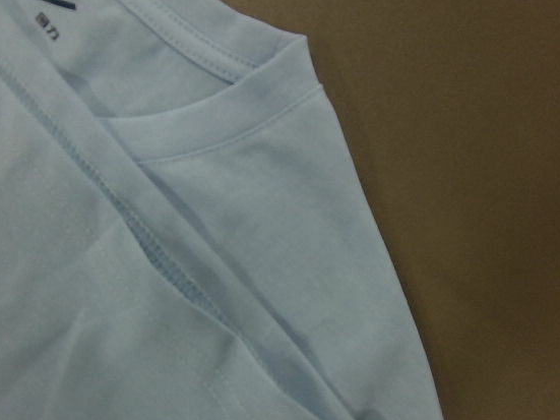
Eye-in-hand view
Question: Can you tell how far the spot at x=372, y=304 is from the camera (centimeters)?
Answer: Around 16.3 cm

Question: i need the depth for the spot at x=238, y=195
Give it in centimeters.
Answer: Around 16.8 cm

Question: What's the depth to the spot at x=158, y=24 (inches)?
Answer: Around 6.9 in

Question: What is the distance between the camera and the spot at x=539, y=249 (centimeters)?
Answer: Around 16.5 cm

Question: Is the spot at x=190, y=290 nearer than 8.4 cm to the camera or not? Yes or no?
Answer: No

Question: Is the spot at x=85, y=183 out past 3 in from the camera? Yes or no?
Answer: Yes

